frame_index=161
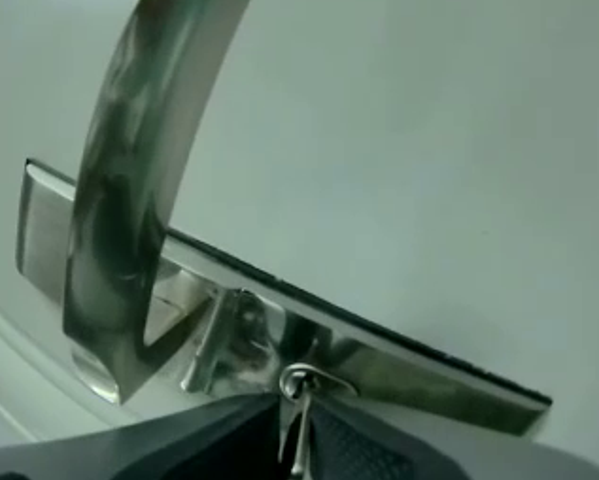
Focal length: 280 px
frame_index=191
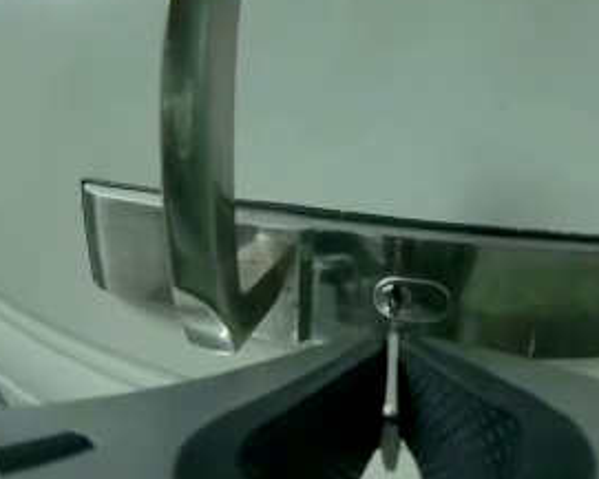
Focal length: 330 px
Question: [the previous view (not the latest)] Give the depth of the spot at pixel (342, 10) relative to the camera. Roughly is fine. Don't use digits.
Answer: four inches

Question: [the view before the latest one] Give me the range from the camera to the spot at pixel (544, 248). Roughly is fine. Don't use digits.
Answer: four inches

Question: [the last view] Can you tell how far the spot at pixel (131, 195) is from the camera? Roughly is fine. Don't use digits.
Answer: seven inches

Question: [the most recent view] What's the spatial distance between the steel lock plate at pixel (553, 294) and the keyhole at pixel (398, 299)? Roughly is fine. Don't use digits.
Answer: three inches

